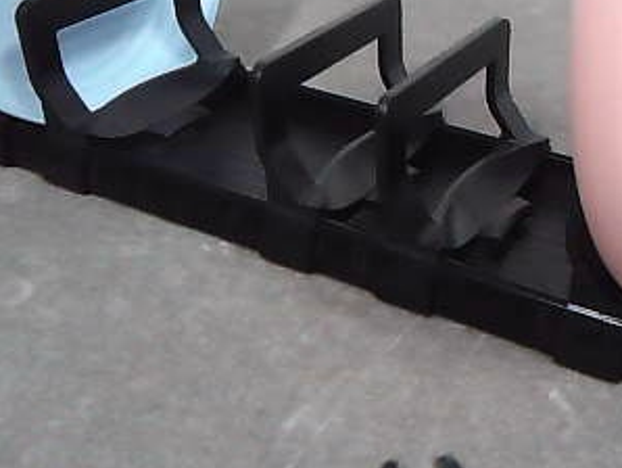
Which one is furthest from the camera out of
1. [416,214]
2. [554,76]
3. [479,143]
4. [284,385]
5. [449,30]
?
[449,30]

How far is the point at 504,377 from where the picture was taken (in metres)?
0.316

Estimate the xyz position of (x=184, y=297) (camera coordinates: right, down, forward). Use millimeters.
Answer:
(-47, 24, 361)

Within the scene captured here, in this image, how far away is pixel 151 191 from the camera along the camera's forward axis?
16.08 inches

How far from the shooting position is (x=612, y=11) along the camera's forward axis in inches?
8.85

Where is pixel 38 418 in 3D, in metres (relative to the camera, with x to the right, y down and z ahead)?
(-0.085, 0.058, 0.308)

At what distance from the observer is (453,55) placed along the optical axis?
1.186 ft

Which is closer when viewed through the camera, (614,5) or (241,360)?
(614,5)

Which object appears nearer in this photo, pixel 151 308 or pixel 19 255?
pixel 151 308

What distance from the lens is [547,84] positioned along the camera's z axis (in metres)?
0.526

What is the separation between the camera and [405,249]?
1.127 feet

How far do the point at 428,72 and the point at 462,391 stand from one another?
4.61 inches

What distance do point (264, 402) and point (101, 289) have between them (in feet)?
0.297

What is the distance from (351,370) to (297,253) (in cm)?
6.5

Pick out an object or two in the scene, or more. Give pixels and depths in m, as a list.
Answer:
- rack (420, 214): 0.352 m

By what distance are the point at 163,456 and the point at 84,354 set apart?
60mm

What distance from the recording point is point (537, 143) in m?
0.407

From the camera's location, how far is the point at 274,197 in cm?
37.7
